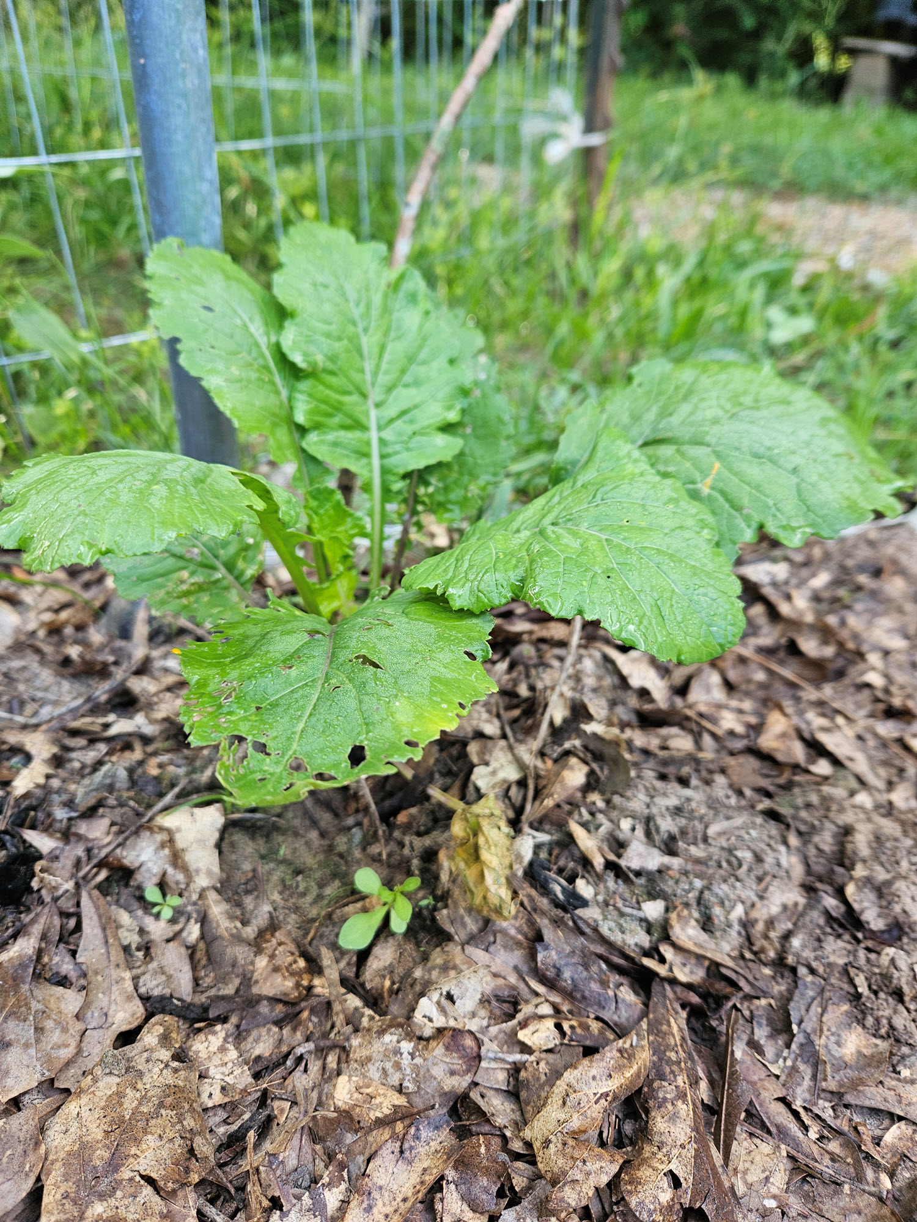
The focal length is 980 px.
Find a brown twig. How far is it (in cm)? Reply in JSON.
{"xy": [549, 710], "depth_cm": 40.4}
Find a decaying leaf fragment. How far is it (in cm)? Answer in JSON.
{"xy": [101, 990], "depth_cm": 32.7}
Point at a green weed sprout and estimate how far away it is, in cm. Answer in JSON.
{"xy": [376, 915], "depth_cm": 34.0}
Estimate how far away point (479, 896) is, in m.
0.346
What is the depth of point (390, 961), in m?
0.343
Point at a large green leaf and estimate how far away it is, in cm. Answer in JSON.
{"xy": [743, 448], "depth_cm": 41.3}
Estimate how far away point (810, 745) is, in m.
0.433
